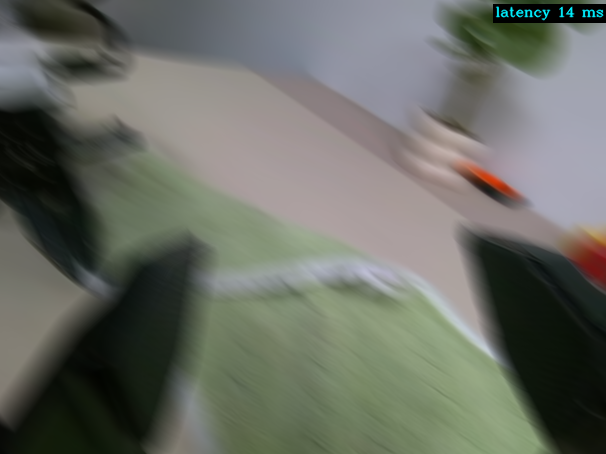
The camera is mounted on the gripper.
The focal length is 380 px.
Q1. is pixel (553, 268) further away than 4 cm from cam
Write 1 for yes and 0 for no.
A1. 1

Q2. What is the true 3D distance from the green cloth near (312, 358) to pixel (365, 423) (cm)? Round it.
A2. 4 cm

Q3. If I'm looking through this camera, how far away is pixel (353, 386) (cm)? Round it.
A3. 21 cm

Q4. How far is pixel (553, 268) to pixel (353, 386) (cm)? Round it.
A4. 16 cm

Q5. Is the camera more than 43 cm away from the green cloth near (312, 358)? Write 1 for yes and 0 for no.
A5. 0

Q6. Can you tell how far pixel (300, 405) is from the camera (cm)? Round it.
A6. 19 cm

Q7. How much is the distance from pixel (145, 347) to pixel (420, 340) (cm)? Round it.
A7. 23 cm

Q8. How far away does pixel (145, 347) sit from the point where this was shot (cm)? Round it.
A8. 7 cm

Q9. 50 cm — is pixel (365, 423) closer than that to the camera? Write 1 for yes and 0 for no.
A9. 1

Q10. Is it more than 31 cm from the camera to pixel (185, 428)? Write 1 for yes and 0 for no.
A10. 0

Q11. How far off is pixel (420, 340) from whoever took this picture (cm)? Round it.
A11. 25 cm

